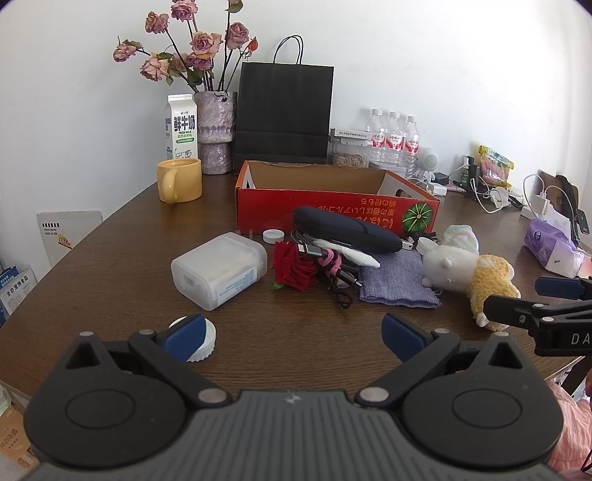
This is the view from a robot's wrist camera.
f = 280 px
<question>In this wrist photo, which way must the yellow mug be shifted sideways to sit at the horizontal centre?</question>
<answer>Right</answer>
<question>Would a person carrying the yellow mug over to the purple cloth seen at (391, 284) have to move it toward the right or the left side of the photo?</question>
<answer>Right</answer>
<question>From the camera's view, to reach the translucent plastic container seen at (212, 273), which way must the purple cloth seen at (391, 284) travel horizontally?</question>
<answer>Left</answer>
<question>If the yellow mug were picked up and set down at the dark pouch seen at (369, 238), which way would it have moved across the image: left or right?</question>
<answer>Right</answer>
